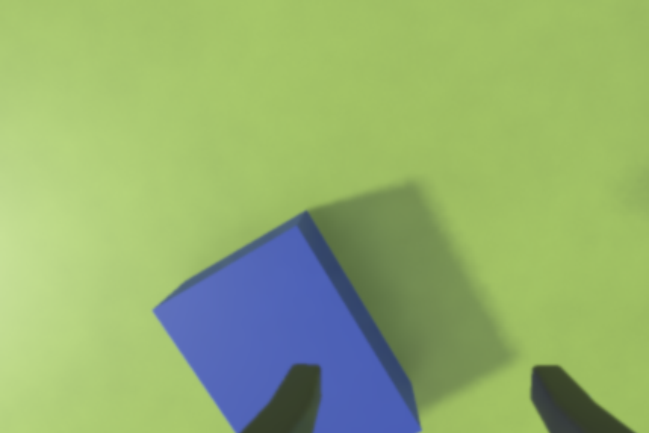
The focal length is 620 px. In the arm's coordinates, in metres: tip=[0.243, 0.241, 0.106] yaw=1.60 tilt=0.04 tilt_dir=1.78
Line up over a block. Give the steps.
Block: pixel (283, 327)
Spot straight below the gripper: (395, 271)
Offset right in the picture ≈ -0.042 m
Offset up in the picture ≈ -0.010 m
Picture right, in the arm's axes = (cos(yaw), sin(yaw)) = (cos(1.60), sin(1.60)) = (-0.029, 1.000)
Picture up, in the arm's axes = (-sin(yaw), cos(yaw)) = (-1.000, -0.029)
Move = offset right * picture right + offset up * picture up = -0.042 * (-0.029, 1.000) + (-0.010) * (-1.000, -0.029) = (0.011, -0.042) m
Goal = tip + move = (0.243, 0.241) + (0.011, -0.042) = (0.254, 0.199) m
Length of the move = sqrt(0.011^2 + (-0.042)^2) = 0.043 m
Lined up before moving (within 0.02 m)? 0.043 >= 0.02, so no
